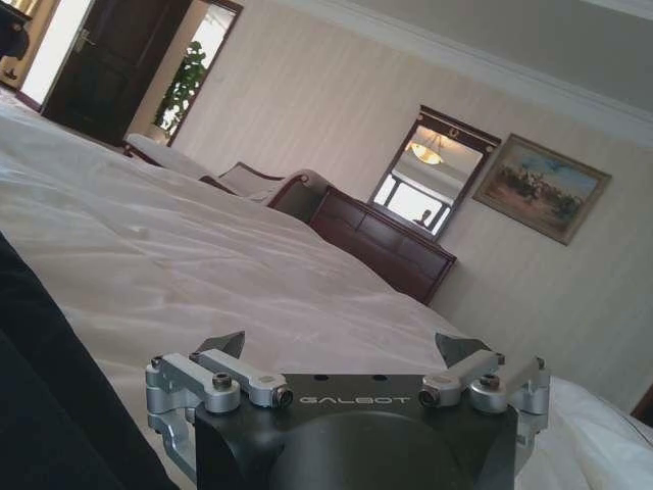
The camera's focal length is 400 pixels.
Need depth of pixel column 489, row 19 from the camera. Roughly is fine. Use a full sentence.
The z-distance from the camera to pixel column 489, row 19 is 2.9 meters.

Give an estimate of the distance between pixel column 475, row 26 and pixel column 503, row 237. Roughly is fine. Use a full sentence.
From pixel column 475, row 26 to pixel column 503, row 237 it is 1.6 meters.

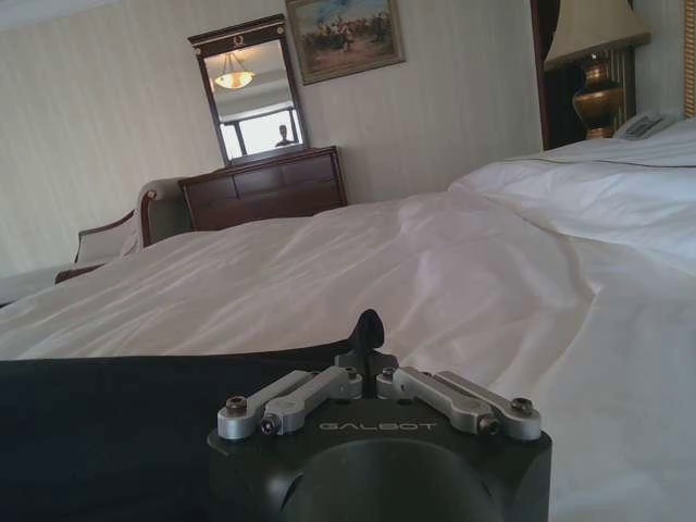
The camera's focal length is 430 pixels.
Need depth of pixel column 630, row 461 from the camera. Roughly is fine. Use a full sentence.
The z-distance from the camera to pixel column 630, row 461 is 0.2 meters.

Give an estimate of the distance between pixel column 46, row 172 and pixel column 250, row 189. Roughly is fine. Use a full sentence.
From pixel column 46, row 172 to pixel column 250, row 189 it is 1.9 meters.

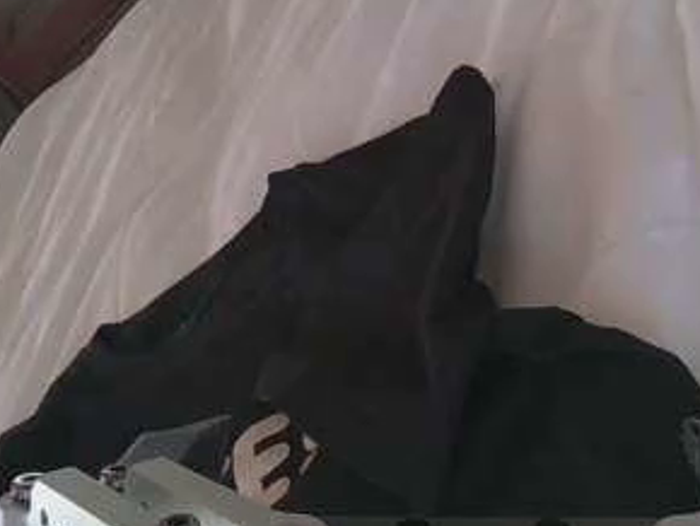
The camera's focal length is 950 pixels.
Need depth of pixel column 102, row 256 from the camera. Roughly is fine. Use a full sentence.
The z-distance from the camera to pixel column 102, row 256 is 0.8 meters.

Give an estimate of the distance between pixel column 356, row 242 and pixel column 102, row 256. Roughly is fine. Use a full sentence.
From pixel column 356, row 242 to pixel column 102, row 256 it is 0.4 meters.

